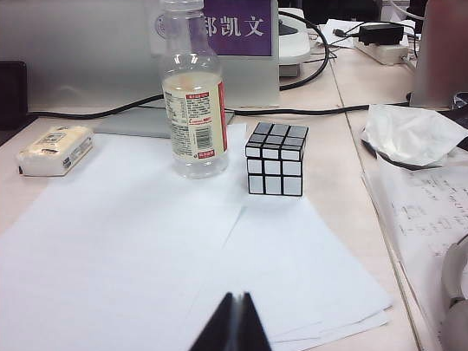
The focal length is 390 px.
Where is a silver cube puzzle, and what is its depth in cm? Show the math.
Location: (275, 147)
Opposite edges: (271, 194), (278, 123)
Apparent size = sqrt((278 - 271)**2 + (194 - 123)**2) = 71 px
Physical size ~ 7.8 cm
Distance from the camera = focal length * physical size / apparent size = 390 * 7.8 / 71 = 42.8 cm
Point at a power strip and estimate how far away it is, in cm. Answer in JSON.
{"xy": [385, 54], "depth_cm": 80.8}
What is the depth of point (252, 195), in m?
0.42
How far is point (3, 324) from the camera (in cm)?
28.5
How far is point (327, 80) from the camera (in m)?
0.74
